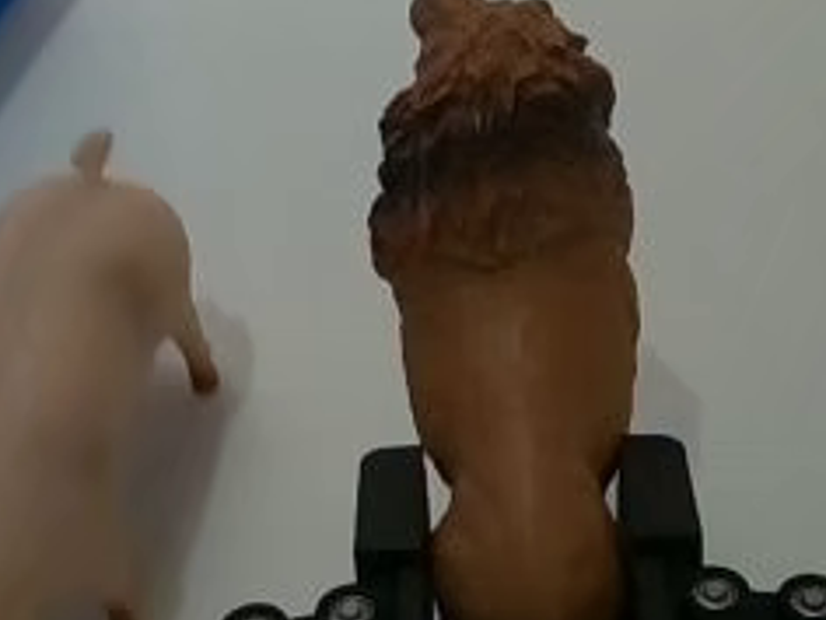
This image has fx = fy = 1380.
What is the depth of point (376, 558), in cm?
15.5
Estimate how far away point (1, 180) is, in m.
0.281
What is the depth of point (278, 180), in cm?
27.5
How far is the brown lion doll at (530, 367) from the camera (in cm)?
16.7
